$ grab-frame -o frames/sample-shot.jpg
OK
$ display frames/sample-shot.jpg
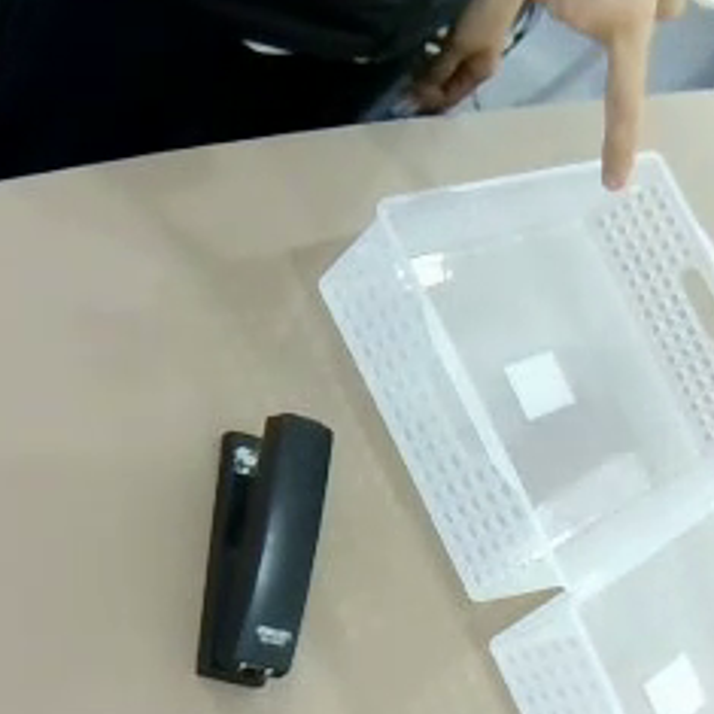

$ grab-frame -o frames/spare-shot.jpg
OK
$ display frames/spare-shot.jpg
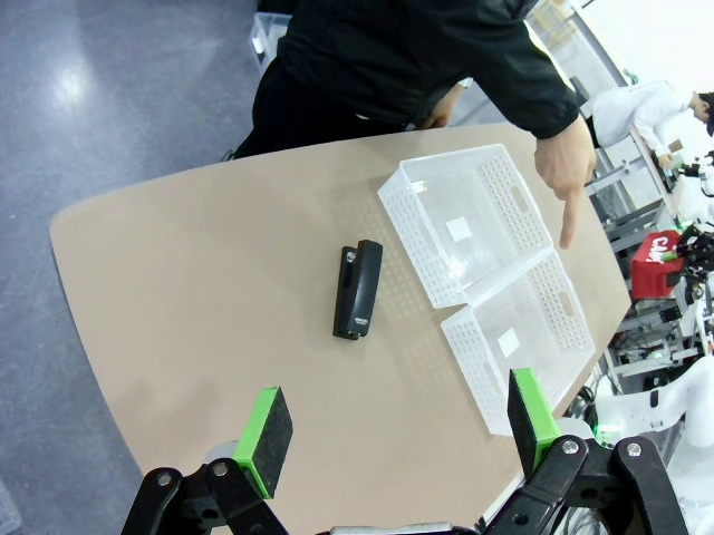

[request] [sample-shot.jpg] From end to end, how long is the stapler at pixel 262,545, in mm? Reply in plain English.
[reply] My estimate is 117 mm.
